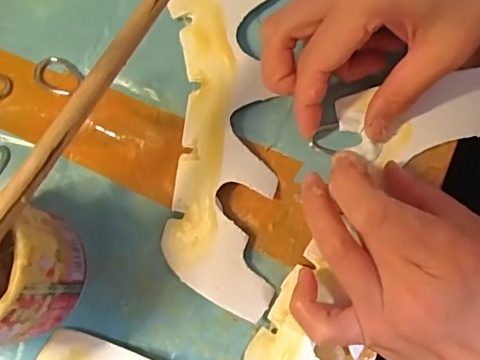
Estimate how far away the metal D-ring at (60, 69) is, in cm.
27.7
